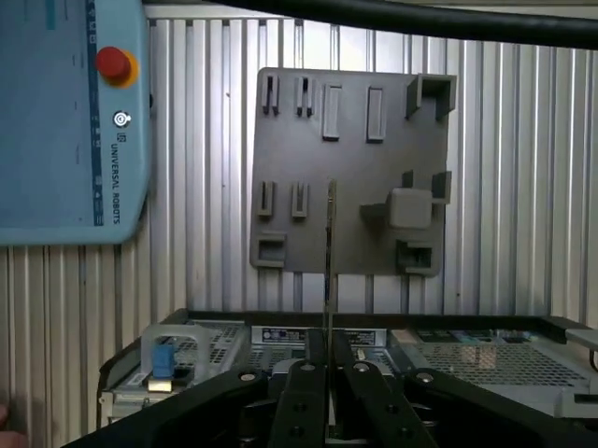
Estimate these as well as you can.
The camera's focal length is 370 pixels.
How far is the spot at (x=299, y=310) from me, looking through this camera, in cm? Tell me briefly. Roughly 40.7 centimetres from the viewpoint.
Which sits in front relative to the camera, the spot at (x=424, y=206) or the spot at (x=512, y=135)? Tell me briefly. The spot at (x=424, y=206) is the nearer one.
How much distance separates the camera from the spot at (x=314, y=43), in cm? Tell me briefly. Approximately 39.8 centimetres.
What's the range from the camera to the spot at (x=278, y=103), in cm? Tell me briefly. Looks like 38.7 centimetres.
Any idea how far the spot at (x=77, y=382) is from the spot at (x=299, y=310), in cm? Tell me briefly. I get 26.0 centimetres.
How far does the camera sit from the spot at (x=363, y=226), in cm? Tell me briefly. 39.7 centimetres or so.
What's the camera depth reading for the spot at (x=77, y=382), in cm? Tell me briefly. Looks like 40.5 centimetres.
